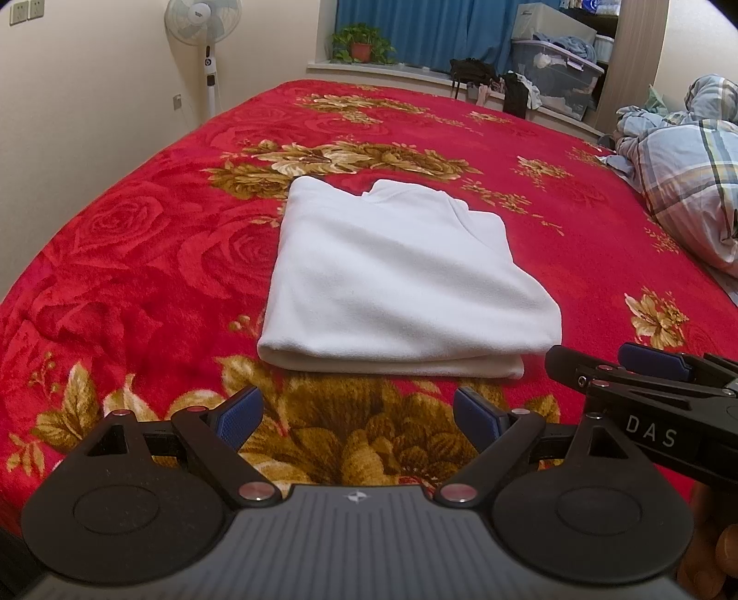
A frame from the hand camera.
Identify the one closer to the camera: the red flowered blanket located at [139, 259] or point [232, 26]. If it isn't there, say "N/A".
The red flowered blanket located at [139, 259]
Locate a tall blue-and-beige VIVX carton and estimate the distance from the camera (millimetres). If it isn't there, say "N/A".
N/A
